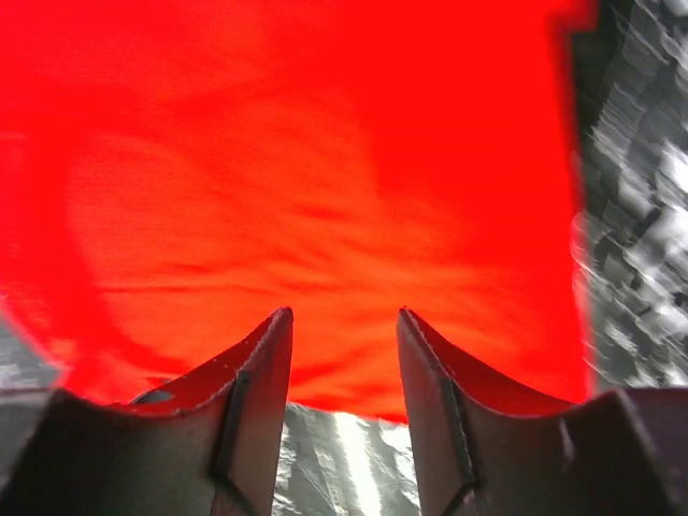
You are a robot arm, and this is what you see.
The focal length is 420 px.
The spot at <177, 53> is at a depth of 10.5 in.
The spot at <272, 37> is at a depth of 9.4 in.
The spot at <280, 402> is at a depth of 4.7 in.
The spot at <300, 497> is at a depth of 16.2 in.
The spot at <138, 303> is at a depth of 15.7 in.
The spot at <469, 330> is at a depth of 10.3 in.
